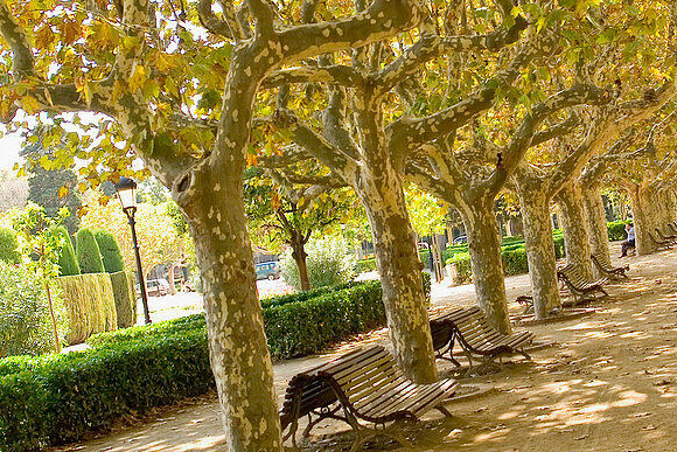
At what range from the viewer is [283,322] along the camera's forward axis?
20122mm

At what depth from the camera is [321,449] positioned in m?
10.1

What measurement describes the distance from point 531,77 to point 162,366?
289 inches

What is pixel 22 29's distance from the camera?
854 centimetres

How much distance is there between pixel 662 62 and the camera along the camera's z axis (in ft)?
55.5

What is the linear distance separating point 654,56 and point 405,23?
3667 millimetres

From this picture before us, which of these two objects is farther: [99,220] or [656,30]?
[99,220]

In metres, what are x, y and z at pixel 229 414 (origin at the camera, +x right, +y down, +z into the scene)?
(-0.81, 1.40, 7.58)

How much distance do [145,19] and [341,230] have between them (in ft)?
67.5

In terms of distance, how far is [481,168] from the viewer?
17110mm

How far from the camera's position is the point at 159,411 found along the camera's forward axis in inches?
587

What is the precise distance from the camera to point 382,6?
26.9ft

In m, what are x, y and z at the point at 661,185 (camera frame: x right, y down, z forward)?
(15.37, -1.95, 47.93)

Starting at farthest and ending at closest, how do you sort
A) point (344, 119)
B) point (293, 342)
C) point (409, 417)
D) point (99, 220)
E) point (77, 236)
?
point (99, 220) > point (77, 236) > point (293, 342) > point (344, 119) > point (409, 417)

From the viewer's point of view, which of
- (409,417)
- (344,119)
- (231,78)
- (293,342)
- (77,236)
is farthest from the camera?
(77,236)

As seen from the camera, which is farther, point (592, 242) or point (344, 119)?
point (592, 242)

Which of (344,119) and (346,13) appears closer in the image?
(344,119)

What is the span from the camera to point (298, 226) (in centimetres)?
2508

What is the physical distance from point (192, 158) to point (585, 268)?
56.9 feet

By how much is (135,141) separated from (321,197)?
48.6ft

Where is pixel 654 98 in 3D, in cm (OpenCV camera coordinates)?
(507, -204, 1613)

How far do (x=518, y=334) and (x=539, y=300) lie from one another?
16.7ft

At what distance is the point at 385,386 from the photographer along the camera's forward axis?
1044 cm
